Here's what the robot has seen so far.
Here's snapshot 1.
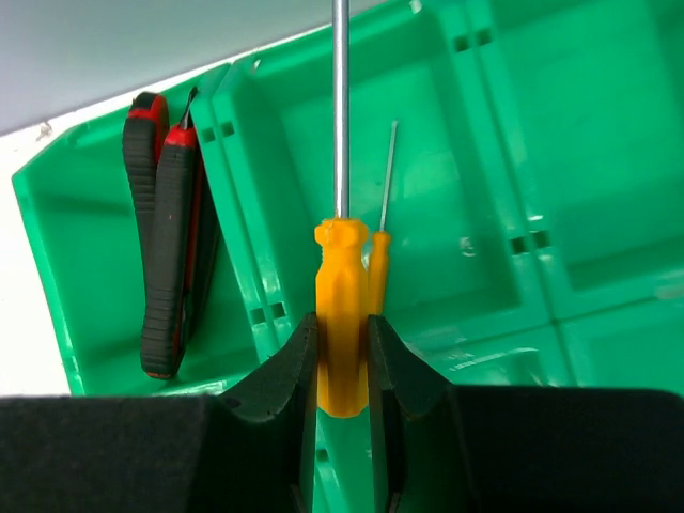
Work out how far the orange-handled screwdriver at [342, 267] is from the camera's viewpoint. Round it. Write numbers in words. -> Thirteen centimetres
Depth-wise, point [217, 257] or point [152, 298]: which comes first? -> Point [152, 298]
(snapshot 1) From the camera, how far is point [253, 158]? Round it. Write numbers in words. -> Twenty centimetres
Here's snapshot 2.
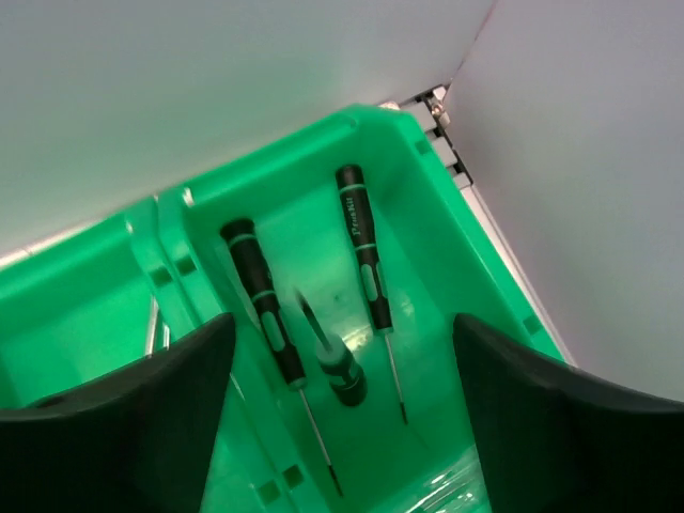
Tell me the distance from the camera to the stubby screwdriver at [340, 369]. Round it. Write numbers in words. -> Twenty-one centimetres
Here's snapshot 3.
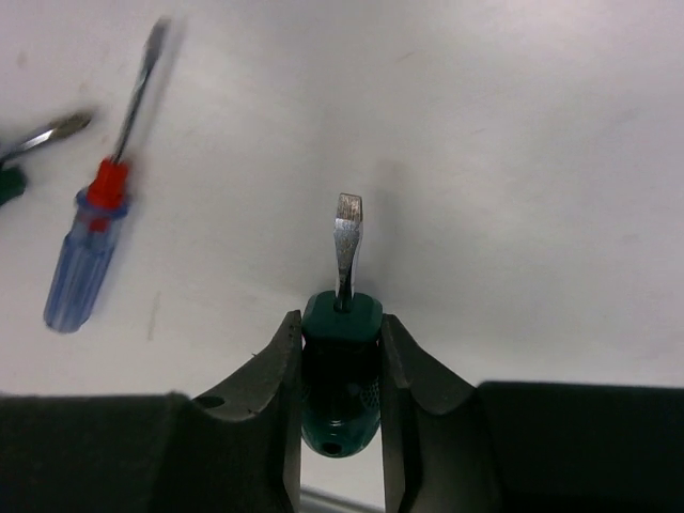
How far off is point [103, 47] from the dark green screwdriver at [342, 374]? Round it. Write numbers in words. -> Twelve centimetres
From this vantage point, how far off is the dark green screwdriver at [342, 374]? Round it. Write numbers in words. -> Thirteen centimetres
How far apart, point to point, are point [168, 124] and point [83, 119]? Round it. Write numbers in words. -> Three centimetres
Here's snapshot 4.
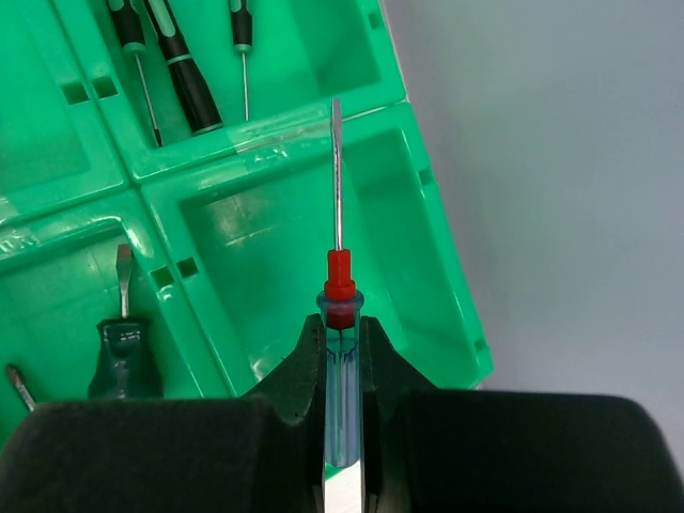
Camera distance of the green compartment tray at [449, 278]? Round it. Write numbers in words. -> Twenty-one centimetres
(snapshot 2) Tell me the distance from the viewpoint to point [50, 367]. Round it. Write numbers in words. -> Twenty-two centimetres
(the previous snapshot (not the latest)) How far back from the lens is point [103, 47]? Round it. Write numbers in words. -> Twelve centimetres
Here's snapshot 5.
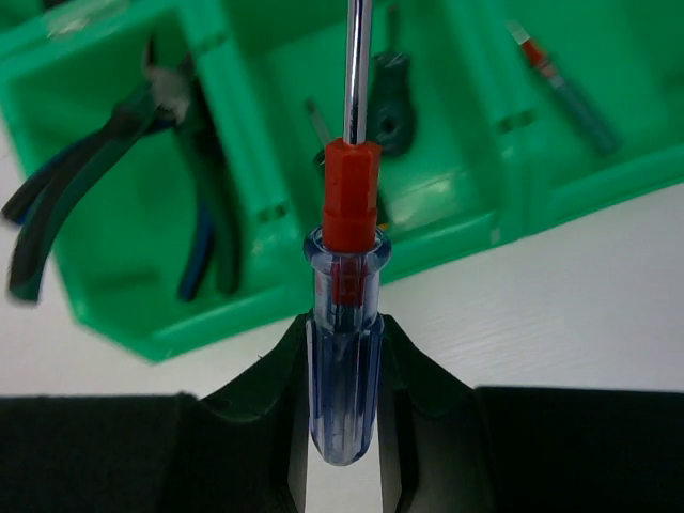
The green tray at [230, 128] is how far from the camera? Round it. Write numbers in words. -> Twenty centimetres
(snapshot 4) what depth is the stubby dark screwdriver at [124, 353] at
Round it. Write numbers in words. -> Twenty centimetres
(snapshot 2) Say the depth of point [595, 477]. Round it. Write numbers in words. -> Six centimetres
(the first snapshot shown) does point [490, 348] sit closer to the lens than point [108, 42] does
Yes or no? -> Yes
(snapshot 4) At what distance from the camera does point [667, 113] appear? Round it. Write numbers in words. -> Seventeen centimetres
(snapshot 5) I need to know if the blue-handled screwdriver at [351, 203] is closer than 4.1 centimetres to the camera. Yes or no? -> No
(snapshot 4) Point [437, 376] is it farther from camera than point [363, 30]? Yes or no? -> Yes
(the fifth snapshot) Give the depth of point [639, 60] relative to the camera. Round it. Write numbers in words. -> Twenty-five centimetres
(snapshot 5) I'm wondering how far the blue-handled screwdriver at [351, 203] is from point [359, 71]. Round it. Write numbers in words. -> Three centimetres
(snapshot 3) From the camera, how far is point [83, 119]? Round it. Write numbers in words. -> Thirteen centimetres
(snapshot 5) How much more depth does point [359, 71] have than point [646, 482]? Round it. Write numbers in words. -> Six centimetres
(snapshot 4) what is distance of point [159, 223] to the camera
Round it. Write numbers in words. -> Sixteen centimetres
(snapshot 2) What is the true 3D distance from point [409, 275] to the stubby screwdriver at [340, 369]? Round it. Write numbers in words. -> Seven centimetres
